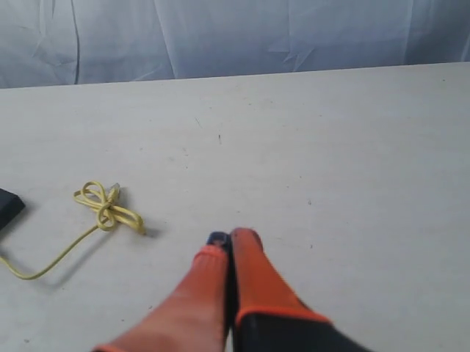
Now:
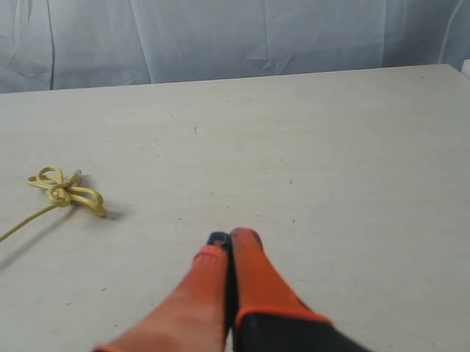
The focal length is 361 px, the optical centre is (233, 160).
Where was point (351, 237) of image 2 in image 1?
[363, 264]
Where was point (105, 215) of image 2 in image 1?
[145, 233]
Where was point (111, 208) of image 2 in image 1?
[150, 225]
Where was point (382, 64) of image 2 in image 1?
[405, 61]
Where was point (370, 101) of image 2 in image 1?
[389, 109]
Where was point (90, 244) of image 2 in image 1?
[134, 262]
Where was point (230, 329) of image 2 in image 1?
on the gripper
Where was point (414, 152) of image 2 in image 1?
[427, 173]
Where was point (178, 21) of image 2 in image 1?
[201, 15]
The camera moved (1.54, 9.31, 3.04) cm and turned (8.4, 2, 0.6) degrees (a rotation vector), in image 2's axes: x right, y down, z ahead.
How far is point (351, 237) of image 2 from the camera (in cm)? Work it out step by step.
In image 1: (363, 264)
Lens distortion: small
Corrected for the turn = (363, 264) rotated by (-8.4, -2, -0.6) degrees = (357, 321)
Parallax in y = 321 - 237 = 84 px
Pixels from centre = 321 - 160 = 161 px
Depth = (focal length * move down - pixels from centre * move ahead) / parallax = (361 * 9.31 - 161 * 3.04) / 84 = (3360.91 - 489.44) / 84 = 2871.47 / 84 = 34.2 cm
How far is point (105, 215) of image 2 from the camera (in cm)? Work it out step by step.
In image 1: (145, 233)
Lens distortion: small
Corrected for the turn = (145, 233) rotated by (-8.4, -2, -0.6) degrees = (129, 292)
Parallax in y = 292 - 215 = 77 px
Pixels from centre = 292 - 160 = 132 px
Depth = (focal length * move down - pixels from centre * move ahead) / parallax = (361 * 9.31 - 132 * 3.04) / 77 = (3360.91 - 401.28) / 77 = 2959.63 / 77 = 38.4 cm
